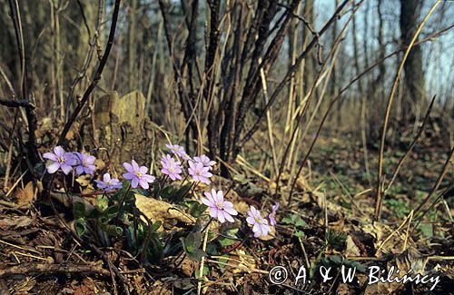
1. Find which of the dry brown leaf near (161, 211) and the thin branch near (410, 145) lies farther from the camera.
the thin branch
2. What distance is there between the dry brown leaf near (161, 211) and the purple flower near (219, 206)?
about 5.8 centimeters
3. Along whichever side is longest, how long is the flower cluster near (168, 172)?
about 17.9 centimeters
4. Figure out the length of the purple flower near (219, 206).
about 3.0 centimeters
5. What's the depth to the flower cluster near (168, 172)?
about 40.3 centimeters
